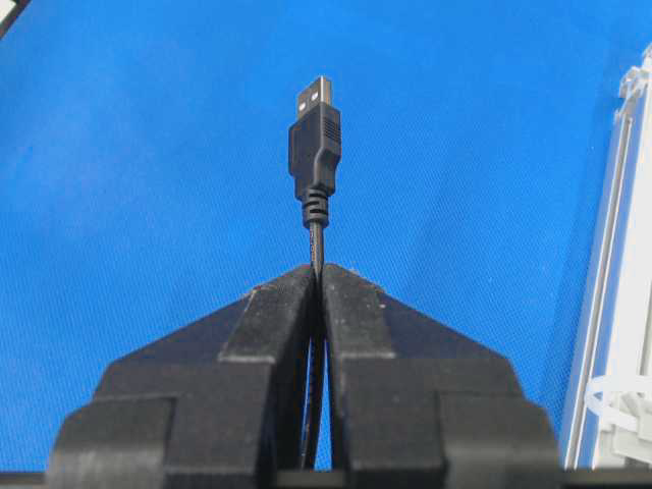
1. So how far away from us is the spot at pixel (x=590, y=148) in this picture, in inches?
11.4
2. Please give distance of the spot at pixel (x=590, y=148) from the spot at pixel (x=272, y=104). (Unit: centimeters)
14.0
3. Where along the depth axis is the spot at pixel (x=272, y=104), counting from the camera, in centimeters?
29.1
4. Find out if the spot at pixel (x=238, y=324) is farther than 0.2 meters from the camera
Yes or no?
No
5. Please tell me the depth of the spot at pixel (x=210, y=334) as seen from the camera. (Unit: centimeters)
10.8
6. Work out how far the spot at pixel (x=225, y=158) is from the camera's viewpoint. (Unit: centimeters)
27.6
